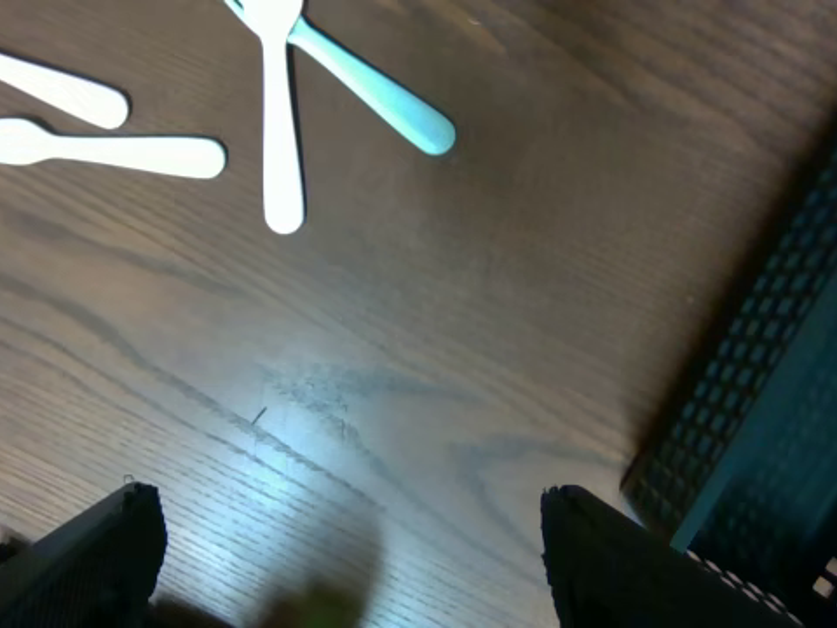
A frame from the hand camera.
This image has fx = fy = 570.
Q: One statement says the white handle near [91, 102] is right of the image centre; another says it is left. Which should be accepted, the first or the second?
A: the second
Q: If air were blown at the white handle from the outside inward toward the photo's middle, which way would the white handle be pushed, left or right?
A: right
